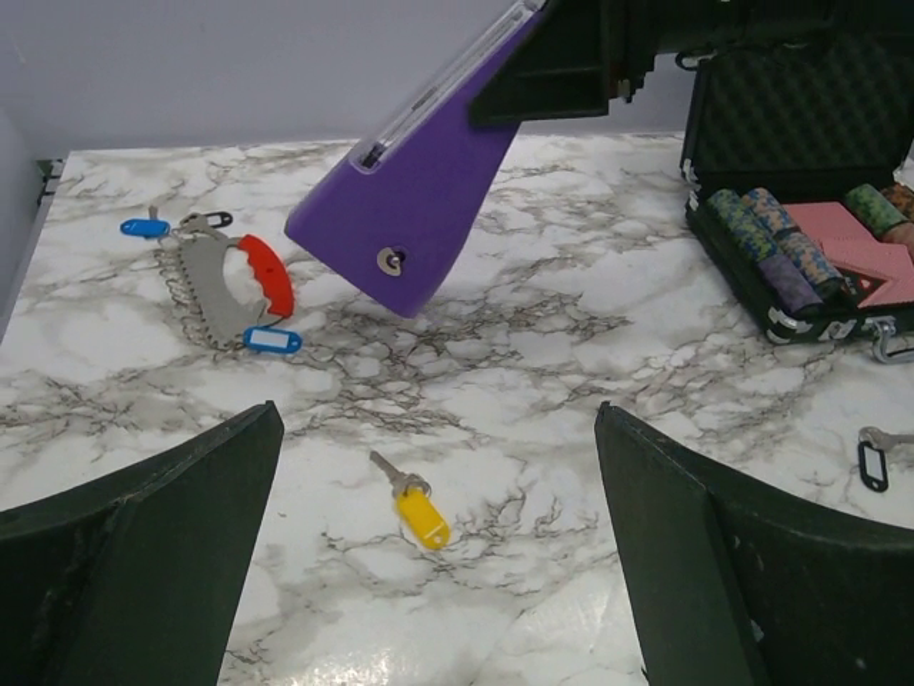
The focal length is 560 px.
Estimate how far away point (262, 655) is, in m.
0.336
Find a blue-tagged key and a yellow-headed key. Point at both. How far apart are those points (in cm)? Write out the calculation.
Blue-tagged key: at (264, 339), depth ≈ 47.6 cm
Yellow-headed key: at (417, 510), depth ≈ 39.8 cm
Gap in the image plane ≈ 18.4 cm
Depth gap = 47.6 − 39.8 = 7.8 cm
Total distance = √(gap in the image plane² + depth gap²) = √(18.4² + 7.8²) = 20.0 cm
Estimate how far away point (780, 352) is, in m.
0.535
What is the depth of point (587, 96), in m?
0.311
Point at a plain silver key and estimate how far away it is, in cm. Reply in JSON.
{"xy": [402, 482], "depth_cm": 41.1}
